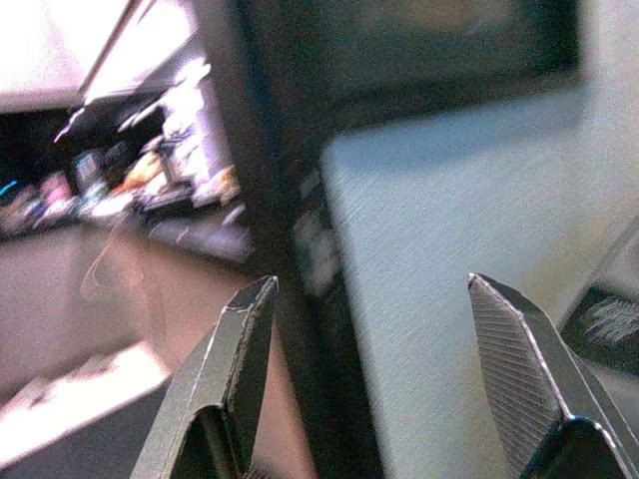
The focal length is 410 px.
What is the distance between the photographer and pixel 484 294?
0.101 m

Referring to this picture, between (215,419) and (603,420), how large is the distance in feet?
0.206

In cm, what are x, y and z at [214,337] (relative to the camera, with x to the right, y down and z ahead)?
(-2.2, 2.0, 8.2)

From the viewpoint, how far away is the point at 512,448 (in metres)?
0.081

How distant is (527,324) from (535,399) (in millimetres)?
14

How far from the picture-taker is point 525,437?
77 millimetres

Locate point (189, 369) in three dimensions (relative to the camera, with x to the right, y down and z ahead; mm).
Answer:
(-25, 25, 77)

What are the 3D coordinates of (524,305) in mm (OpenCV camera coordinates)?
(43, 15, 87)

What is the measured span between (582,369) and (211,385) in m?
0.066

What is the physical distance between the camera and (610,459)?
62mm

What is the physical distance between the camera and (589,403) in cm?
6.6

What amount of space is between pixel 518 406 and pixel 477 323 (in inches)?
1.16

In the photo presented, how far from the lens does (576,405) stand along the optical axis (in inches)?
2.59

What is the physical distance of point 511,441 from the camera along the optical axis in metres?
0.083

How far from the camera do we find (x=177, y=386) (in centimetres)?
7.4

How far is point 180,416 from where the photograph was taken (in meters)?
0.069
